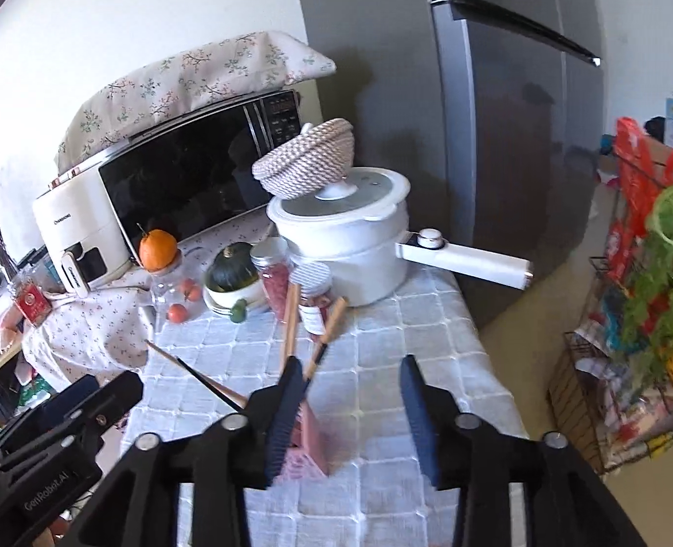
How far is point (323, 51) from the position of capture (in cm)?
70.7

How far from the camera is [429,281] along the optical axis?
53.7 centimetres

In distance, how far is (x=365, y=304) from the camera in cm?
52.1

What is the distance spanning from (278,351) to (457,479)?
1.444 feet

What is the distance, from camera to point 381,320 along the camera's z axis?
0.487m

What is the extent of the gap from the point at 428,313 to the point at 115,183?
65.7 cm

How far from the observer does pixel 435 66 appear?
1.401ft

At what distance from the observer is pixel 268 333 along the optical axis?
20.19 inches

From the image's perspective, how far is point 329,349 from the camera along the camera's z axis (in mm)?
462

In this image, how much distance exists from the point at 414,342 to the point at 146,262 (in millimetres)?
503

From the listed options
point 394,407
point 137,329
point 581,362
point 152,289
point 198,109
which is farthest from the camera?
point 137,329

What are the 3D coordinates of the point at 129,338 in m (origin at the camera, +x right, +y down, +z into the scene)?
(-0.534, 0.156, 0.630)

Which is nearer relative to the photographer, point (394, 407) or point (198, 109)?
point (394, 407)

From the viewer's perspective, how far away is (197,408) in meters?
0.404

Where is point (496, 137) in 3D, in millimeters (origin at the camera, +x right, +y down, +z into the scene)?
(292, -258, 463)

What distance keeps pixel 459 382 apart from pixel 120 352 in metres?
0.780

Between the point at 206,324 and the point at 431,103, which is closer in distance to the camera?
the point at 431,103

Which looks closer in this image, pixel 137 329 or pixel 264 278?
pixel 264 278

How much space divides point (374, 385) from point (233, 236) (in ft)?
1.613

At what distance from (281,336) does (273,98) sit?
48.4cm

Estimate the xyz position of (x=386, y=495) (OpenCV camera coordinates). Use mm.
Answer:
(53, 247, 266)

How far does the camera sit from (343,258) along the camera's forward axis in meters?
0.447

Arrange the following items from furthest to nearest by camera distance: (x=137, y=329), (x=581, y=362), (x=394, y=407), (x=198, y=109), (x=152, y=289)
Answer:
(x=137, y=329)
(x=152, y=289)
(x=198, y=109)
(x=581, y=362)
(x=394, y=407)
